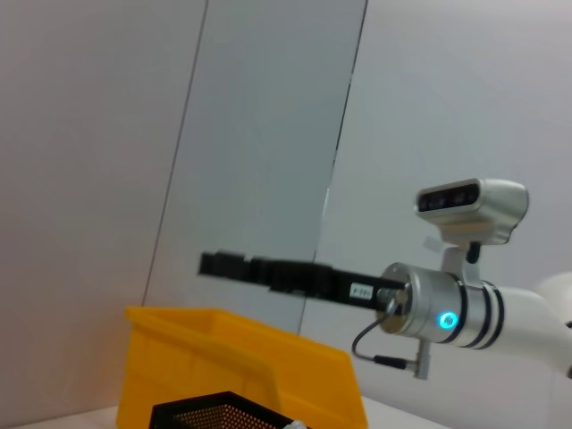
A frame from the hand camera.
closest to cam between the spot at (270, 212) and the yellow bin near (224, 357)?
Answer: yellow bin near (224, 357)
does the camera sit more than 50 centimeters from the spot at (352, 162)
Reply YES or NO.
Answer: YES
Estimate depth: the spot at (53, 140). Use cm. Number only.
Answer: 48.9
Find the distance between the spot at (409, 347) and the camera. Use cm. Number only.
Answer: 88.6
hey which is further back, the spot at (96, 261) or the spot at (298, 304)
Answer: spot at (298, 304)
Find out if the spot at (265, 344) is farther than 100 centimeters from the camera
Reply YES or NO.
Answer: NO
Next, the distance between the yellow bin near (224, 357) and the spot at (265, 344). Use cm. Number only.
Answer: 13.3
